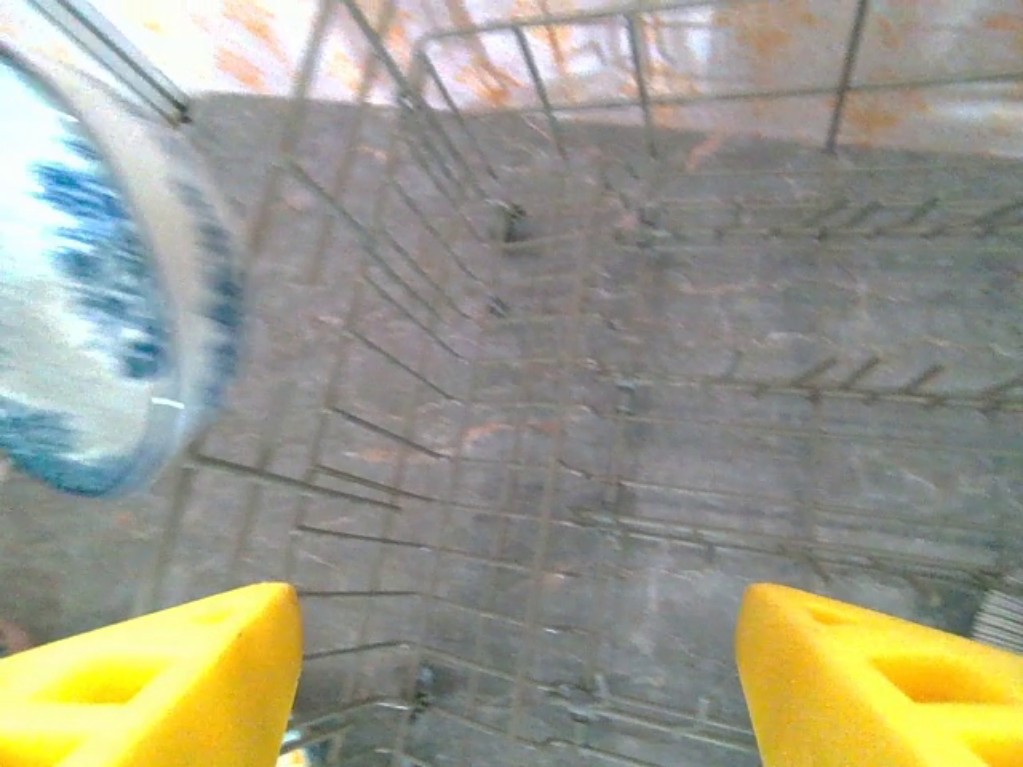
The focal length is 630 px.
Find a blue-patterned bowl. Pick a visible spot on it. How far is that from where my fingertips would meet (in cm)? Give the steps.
Where the fingertips would meet: pixel (520, 613), depth ≈ 9.3 cm
Blue-patterned bowl: pixel (119, 254), depth ≈ 19.3 cm
Ahead = object depth - fingertip depth = 19.3 - 9.3 = 10.0 cm
Right of the fingertips ≈ -12.5 cm
Down from the fingertips ≈ -7.4 cm
Straight-line distance = √(ahead² + right² + down²) = √(10.0² + (-12.5)² + (-7.4)²) = 17.6 cm
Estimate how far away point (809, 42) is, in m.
0.376
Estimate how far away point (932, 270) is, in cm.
38.8
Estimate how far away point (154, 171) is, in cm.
13.2
